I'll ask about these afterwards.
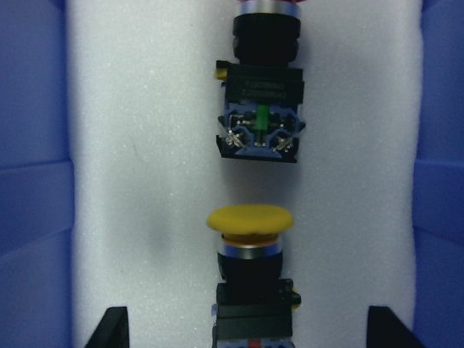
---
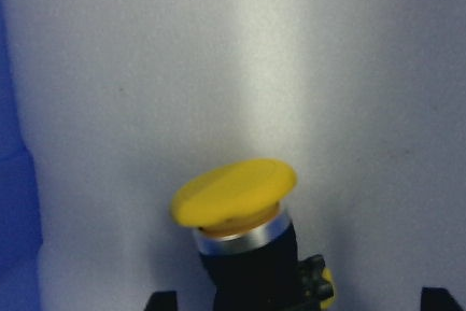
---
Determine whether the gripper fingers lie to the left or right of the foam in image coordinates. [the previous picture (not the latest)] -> right
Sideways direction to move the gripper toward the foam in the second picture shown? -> right
